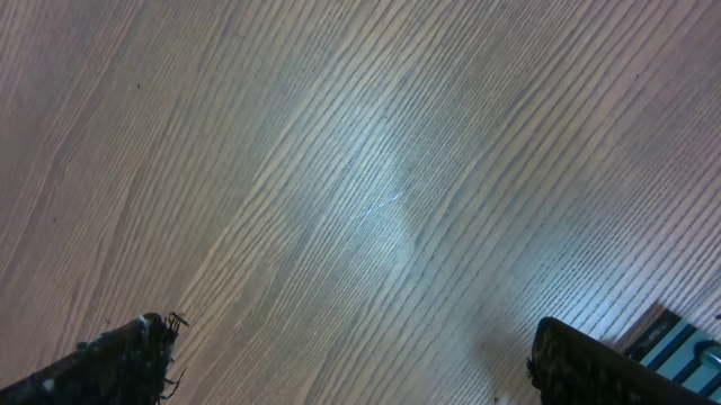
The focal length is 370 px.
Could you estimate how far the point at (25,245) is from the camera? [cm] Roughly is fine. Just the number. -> 44
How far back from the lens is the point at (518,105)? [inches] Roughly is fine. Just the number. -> 12
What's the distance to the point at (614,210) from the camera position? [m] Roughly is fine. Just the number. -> 0.31
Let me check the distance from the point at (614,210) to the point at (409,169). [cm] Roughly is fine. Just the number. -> 18
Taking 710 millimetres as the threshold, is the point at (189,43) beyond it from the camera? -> no
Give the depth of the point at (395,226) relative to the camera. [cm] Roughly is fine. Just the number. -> 35
